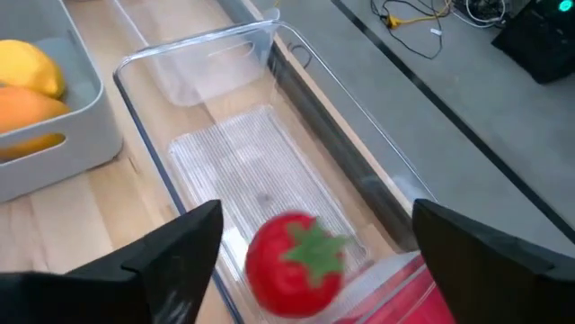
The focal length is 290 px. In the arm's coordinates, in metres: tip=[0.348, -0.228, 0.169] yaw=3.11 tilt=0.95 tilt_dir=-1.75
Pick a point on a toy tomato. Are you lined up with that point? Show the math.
Toy tomato: at (292, 264)
Going straight down, the gripper lands at: (275, 275)
Offset right in the picture ≈ 0.011 m
Offset up in the picture ≈ 0.007 m
Picture right, in the arm's axes = (cos(yaw), sin(yaw)) = (cos(3.11), sin(3.11)) = (-1.000, 0.032)
Picture up, in the arm's axes = (-sin(yaw), cos(yaw)) = (-0.032, -1.000)
Move = offset right · picture right + offset up · picture up = 0.011 · (-1.000, 0.032) + 0.007 · (-0.032, -1.000) = (-0.011, -0.007) m
Target = tip + move = (0.348, -0.228) + (-0.011, -0.007) = (0.337, -0.235) m
Distance to move = √((-0.011)² + (-0.007)²) = 0.013 m
Lined up (within 0.02 m)? 0.013 < 0.02, so yes
